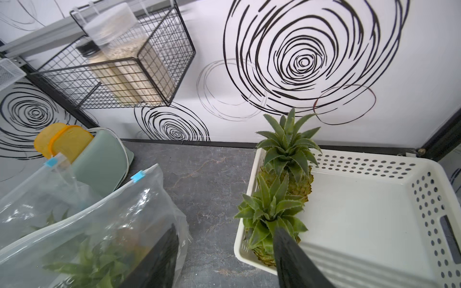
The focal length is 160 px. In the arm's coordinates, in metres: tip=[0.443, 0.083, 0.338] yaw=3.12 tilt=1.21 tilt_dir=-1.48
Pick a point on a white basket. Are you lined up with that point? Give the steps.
White basket: pixel (373, 241)
Spot straight below the gripper: (271, 280)
Offset right in the picture ≈ 0.209 m
Offset up in the picture ≈ 0.055 m
Picture right, in the arm's axes = (cos(yaw), sin(yaw)) = (cos(3.12), sin(3.12)) = (-1.000, 0.022)
Picture up, in the arm's axes = (-sin(yaw), cos(yaw)) = (-0.022, -1.000)
Move = offset right × picture right + offset up × picture up = 0.209 × (-1.000, 0.022) + 0.055 × (-0.022, -1.000) = (-0.210, -0.050) m
New position = tip + move = (0.443, 0.083) + (-0.210, -0.050) = (0.233, 0.033) m
Distance to move = √((-0.210)² + (-0.050)²) = 0.216 m
Lined up (within 0.02 m)? 0.216 ≥ 0.02, so no
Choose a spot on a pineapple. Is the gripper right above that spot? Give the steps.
Pineapple: pixel (287, 145)
Spot straight below the gripper: (271, 280)
Offset right in the picture ≈ 0.068 m
Offset up in the picture ≈ 0.146 m
Picture right, in the arm's axes = (cos(yaw), sin(yaw)) = (cos(3.12), sin(3.12)) = (-1.000, 0.022)
Picture up, in the arm's axes = (-sin(yaw), cos(yaw)) = (-0.022, -1.000)
Move = offset right × picture right + offset up × picture up = 0.068 × (-1.000, 0.022) + 0.146 × (-0.022, -1.000) = (-0.071, -0.145) m
New position = tip + move = (0.443, 0.083) + (-0.071, -0.145) = (0.372, -0.062) m
Distance to move = √((-0.071)² + (-0.145)²) = 0.161 m
Lined up (within 0.02 m)? 0.161 ≥ 0.02, so no
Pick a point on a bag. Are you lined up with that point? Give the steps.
Bag: pixel (87, 251)
Spot straight below the gripper: (271, 280)
Offset right in the picture ≈ -0.208 m
Offset up in the picture ≈ 0.015 m
Picture right, in the arm's axes = (cos(yaw), sin(yaw)) = (cos(3.12), sin(3.12)) = (-1.000, 0.022)
Picture up, in the arm's axes = (-sin(yaw), cos(yaw)) = (-0.022, -1.000)
Move = offset right × picture right + offset up × picture up = -0.208 × (-1.000, 0.022) + 0.015 × (-0.022, -1.000) = (0.208, -0.020) m
New position = tip + move = (0.443, 0.083) + (0.208, -0.020) = (0.651, 0.063) m
Distance to move = √(0.208² + (-0.020)²) = 0.209 m
Lined up (within 0.02 m)? 0.209 ≥ 0.02, so no
